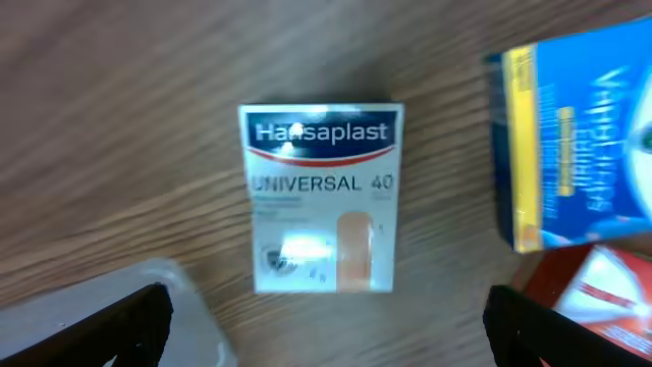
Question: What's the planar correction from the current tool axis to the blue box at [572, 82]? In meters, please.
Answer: Right by 0.119 m and up by 0.050 m

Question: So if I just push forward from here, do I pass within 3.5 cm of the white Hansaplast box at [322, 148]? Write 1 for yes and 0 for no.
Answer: 1

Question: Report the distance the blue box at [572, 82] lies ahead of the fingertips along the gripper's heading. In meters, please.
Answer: 0.092 m

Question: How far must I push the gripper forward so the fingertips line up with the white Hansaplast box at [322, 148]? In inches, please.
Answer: 3.3 in

